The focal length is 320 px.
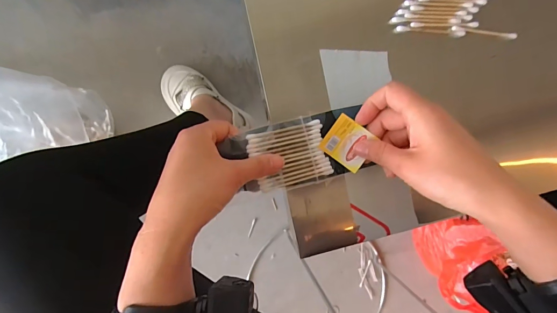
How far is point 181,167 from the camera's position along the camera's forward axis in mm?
241

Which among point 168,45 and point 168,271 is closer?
point 168,271

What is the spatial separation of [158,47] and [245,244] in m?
0.484

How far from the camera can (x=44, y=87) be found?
57.3 centimetres

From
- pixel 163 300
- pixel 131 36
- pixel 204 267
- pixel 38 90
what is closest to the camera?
pixel 163 300

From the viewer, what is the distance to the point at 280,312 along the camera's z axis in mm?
784

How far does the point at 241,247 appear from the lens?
754 millimetres

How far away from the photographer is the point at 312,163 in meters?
0.304

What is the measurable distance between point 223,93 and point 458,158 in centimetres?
60.6

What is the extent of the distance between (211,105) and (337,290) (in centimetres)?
53.1

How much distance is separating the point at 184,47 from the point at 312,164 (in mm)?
535

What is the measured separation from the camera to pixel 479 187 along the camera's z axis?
0.724 feet

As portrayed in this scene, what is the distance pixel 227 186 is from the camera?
0.824 ft

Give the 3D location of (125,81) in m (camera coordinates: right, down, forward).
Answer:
(-0.321, -0.157, 0.675)

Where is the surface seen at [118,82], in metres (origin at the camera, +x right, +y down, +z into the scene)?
(-0.332, -0.155, 0.668)

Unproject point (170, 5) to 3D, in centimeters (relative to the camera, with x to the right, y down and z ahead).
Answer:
(-23.6, -32.8, 70.0)

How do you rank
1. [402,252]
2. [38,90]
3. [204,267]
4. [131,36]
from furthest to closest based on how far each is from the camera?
[402,252]
[204,267]
[131,36]
[38,90]

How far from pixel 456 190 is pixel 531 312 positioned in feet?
0.349

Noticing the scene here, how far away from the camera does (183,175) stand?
0.237m

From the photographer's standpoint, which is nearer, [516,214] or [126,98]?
[516,214]

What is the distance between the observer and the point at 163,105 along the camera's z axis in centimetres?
72.2

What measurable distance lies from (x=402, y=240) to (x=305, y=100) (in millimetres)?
650

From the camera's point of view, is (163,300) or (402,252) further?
(402,252)
